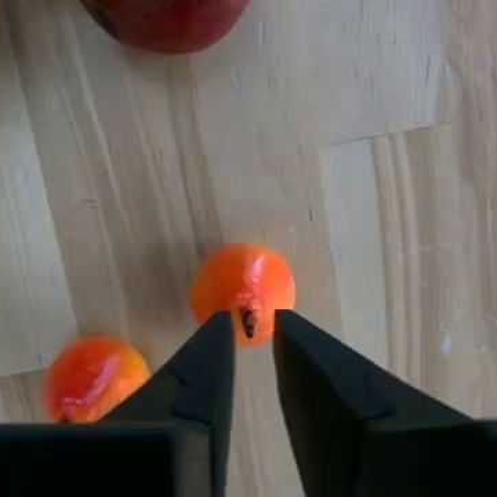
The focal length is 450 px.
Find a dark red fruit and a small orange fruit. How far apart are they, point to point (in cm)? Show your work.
Dark red fruit: pixel (167, 26), depth ≈ 11.3 cm
Small orange fruit: pixel (100, 372), depth ≈ 13.4 cm
Offset in the image plane ≈ 9.6 cm
Depth offset = 13.4 − 11.3 = 2.1 cm
Straight-line distance = √(offset in the image plane² + depth offset²) = √(9.6² + 2.1²) = 9.8 cm
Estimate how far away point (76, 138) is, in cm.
14.1
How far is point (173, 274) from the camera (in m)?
0.146
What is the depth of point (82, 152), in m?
0.141
